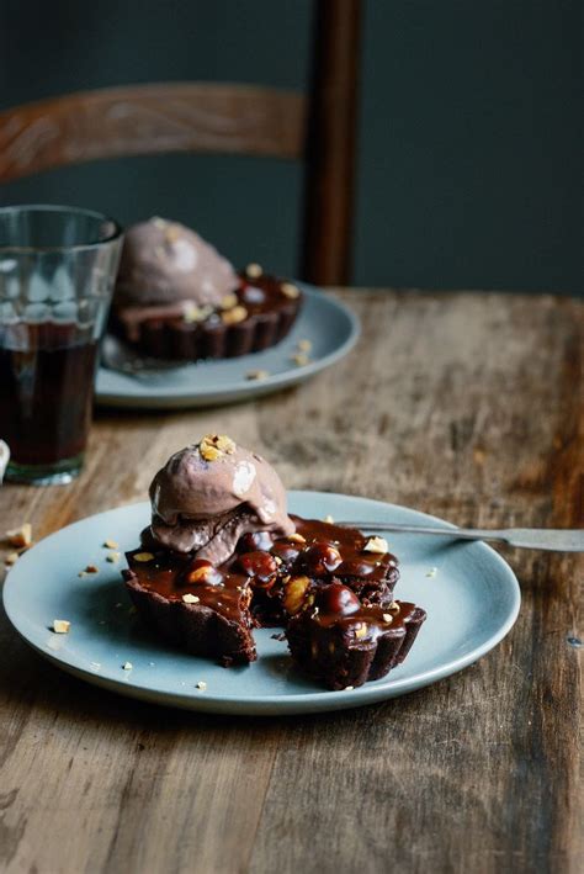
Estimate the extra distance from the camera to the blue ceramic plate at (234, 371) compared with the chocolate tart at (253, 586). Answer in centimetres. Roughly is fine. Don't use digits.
Thirty-three centimetres
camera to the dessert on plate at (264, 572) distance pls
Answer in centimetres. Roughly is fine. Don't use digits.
Eighty-four centimetres
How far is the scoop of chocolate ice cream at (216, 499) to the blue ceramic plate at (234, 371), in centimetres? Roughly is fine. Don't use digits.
Thirty-two centimetres
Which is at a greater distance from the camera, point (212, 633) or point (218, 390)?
Point (218, 390)
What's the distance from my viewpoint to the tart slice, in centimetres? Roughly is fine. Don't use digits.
Seventy-nine centimetres
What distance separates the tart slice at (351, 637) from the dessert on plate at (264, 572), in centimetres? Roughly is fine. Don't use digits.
Seven centimetres
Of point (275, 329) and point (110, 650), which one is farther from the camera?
Point (275, 329)
